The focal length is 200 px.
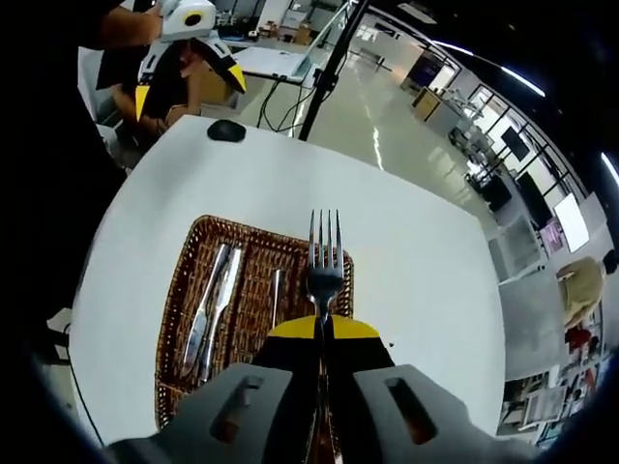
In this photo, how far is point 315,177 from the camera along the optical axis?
1.549 ft

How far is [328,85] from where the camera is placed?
1.830 feet

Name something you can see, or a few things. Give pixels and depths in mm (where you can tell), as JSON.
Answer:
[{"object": "fork", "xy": [325, 267]}, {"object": "tray", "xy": [193, 267], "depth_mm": 270}]

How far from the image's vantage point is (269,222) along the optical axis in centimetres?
37.1

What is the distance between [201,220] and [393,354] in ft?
1.345

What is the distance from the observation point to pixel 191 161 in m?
0.369

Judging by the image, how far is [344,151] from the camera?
2073mm

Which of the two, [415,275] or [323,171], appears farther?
[323,171]

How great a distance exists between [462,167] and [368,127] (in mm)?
2564

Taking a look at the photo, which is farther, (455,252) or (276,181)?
(455,252)

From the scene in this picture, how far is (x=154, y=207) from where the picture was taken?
289mm

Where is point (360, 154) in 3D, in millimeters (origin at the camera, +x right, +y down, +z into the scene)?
(438, -795, 2148)

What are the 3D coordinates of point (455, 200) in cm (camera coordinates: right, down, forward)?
(198.8, -37.2, 254.8)

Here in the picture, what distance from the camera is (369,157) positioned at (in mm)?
2191

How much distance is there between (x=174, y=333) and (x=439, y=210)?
0.757 m

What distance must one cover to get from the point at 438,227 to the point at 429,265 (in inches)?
6.18

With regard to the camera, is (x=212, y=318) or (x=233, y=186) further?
(x=233, y=186)

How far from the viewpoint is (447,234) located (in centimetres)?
55.8
